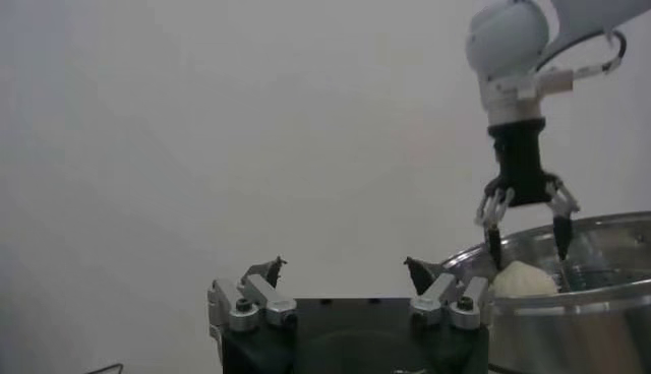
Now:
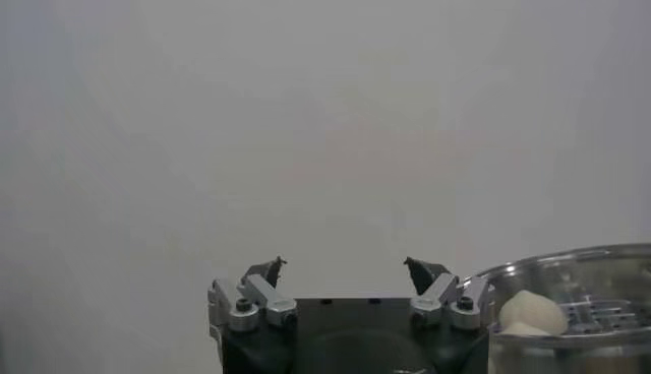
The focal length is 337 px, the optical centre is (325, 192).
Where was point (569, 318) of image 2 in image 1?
[559, 286]
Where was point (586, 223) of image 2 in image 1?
[579, 199]
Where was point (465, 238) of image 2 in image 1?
[460, 214]
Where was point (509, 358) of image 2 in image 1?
[502, 319]
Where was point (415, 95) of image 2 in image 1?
[411, 71]
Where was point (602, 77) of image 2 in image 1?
[598, 53]
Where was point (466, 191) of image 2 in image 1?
[461, 168]
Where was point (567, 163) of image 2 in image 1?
[561, 139]
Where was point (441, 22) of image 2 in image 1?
out of view
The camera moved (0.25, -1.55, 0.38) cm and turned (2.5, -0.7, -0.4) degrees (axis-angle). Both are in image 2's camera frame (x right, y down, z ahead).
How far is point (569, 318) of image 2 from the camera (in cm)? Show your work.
In image 1: (559, 286)
Lens distortion: small
Corrected for the turn = (559, 286) rotated by (-2.5, 0.7, 0.4) degrees = (568, 305)
Disparity in y = 305 - 318 = -13 px
Pixels from centre = 305 - 192 = 113 px
Depth = (focal length * move down - pixels from centre * move ahead) / disparity = (337 * (-1.55) - 113 * 0.38) / (-13) = (-522.35 - 42.94) / (-13) = -565.29 / (-13) = 43.5 cm
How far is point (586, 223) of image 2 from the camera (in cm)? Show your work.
In image 1: (579, 199)
Lens distortion: small
Corrected for the turn = (579, 199) rotated by (-2.5, 0.7, 0.4) degrees = (586, 216)
Disparity in y = 216 - 223 = -7 px, too small to triangulate
Estimated depth: about 71.9 cm
